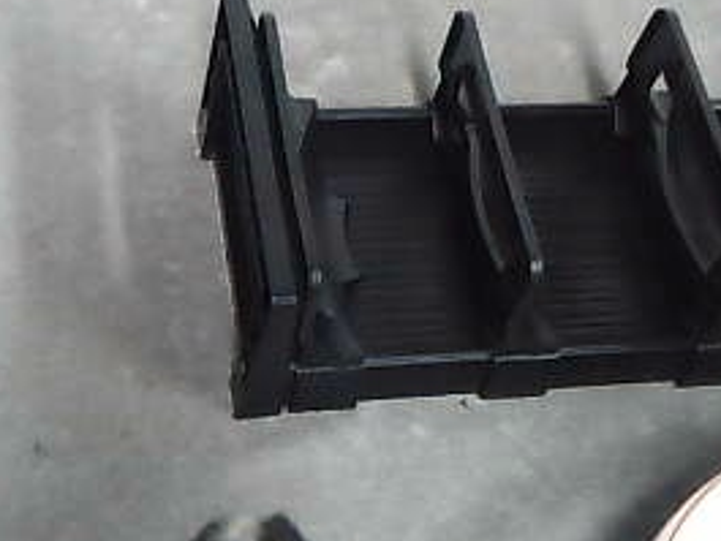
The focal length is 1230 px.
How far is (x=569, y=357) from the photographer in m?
0.42

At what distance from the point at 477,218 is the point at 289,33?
120 millimetres

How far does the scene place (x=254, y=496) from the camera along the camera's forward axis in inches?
15.66

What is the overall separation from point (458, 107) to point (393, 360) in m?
0.10

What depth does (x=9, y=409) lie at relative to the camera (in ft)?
1.29

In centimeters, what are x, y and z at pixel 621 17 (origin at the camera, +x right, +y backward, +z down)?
(11.1, -54.0, -10.8)

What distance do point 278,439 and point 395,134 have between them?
0.427ft

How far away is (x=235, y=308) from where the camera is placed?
43.0 cm

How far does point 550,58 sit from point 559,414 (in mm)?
162

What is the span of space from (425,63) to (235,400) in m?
0.17

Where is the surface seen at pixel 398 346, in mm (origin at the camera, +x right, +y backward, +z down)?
(13, -429, 26)

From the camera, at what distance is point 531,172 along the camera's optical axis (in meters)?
0.47

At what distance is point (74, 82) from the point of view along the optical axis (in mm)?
465

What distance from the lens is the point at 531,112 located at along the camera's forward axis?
0.48m

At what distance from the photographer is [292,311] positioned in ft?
1.16

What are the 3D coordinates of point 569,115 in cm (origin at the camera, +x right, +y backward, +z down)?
(8.0, -48.2, -6.0)

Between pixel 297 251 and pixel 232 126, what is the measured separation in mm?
74

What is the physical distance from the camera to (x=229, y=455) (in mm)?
403
